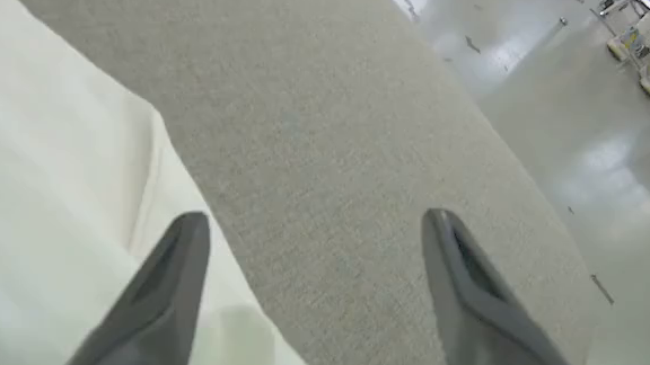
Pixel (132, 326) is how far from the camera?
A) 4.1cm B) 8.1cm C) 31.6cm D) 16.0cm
B)

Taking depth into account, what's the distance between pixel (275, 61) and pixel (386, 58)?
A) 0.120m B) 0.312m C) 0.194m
A)

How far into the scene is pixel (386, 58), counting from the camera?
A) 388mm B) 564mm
A)

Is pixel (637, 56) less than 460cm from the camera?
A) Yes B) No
A)

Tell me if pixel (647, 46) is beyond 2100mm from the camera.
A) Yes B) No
A)

